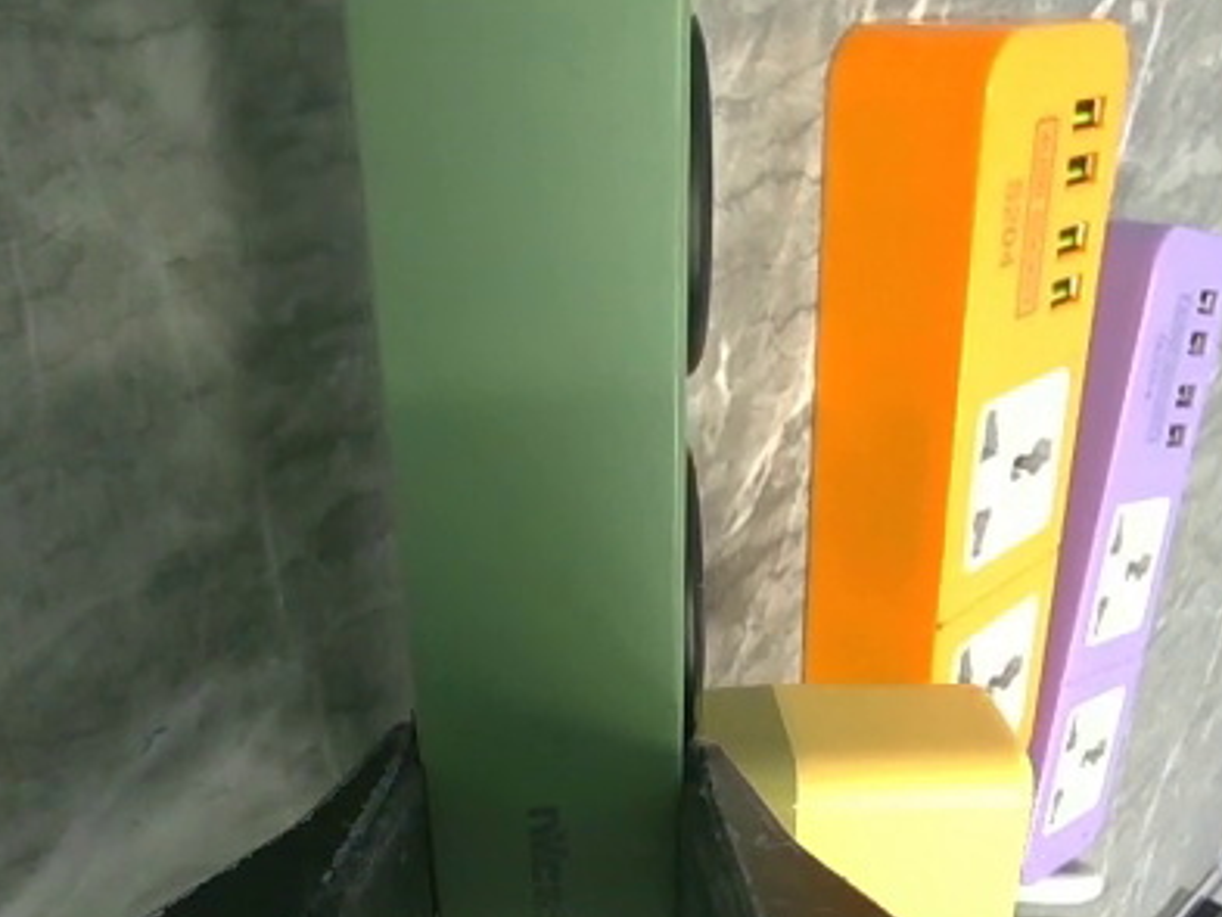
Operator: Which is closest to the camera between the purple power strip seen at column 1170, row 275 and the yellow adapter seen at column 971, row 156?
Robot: the yellow adapter
